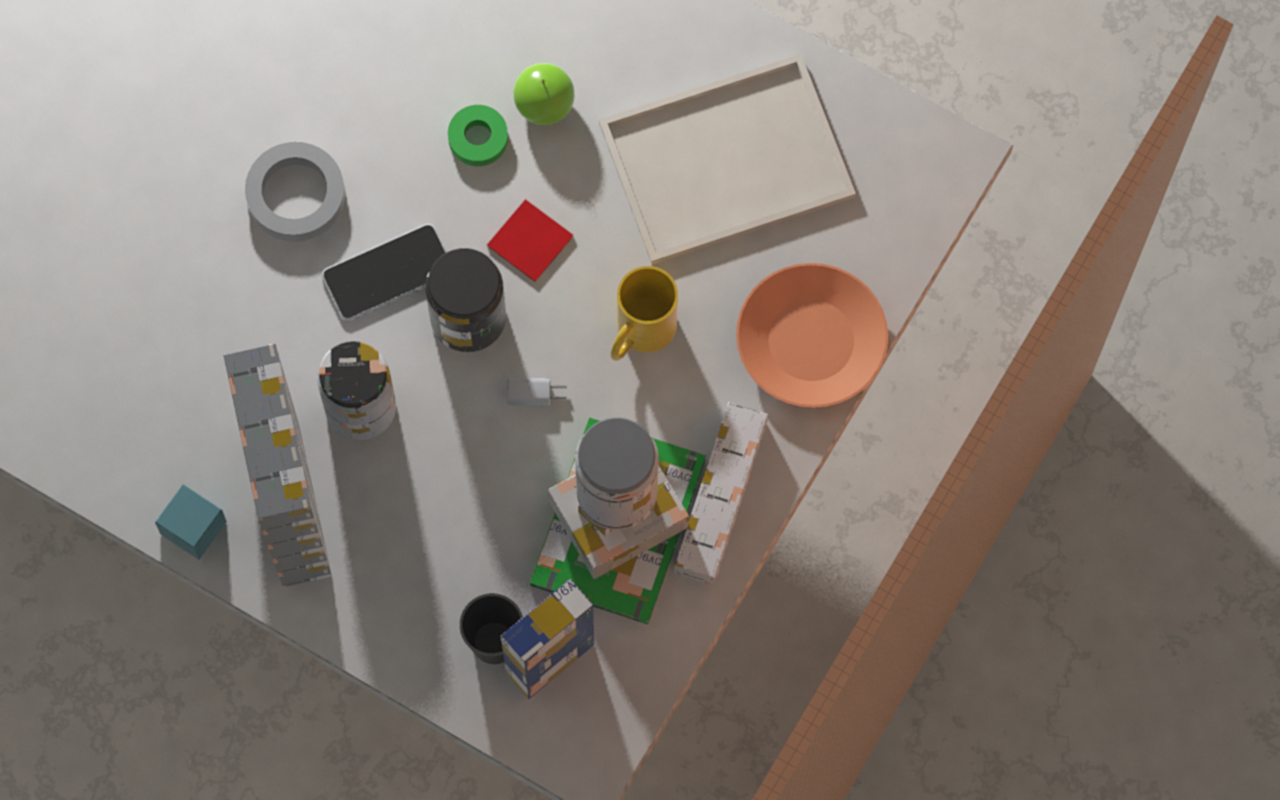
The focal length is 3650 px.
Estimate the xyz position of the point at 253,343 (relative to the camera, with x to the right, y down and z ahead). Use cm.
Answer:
(-44.2, -6.5, 417.5)

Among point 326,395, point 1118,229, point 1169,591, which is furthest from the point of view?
point 1169,591

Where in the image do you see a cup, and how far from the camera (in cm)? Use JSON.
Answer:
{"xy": [488, 625], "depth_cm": 407.4}

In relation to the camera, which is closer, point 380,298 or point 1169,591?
point 380,298

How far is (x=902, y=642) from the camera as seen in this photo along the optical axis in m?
4.015

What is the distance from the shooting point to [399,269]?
419.3cm

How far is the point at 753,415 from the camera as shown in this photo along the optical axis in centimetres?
411.4

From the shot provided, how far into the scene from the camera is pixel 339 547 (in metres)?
4.104

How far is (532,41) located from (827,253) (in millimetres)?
432

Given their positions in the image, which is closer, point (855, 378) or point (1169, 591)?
point (855, 378)

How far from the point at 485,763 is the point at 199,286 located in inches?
32.11

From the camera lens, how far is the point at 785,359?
164.08 inches

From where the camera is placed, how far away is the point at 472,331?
161.30 inches

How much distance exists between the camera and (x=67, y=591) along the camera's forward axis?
472.5cm

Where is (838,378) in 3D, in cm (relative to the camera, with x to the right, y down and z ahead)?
(22.6, -2.4, 415.8)

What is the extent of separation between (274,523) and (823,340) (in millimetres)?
709

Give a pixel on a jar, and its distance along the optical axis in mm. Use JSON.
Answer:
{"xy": [616, 473], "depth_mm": 3879}

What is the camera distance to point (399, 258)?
13.771ft

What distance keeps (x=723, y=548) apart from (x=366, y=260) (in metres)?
0.537
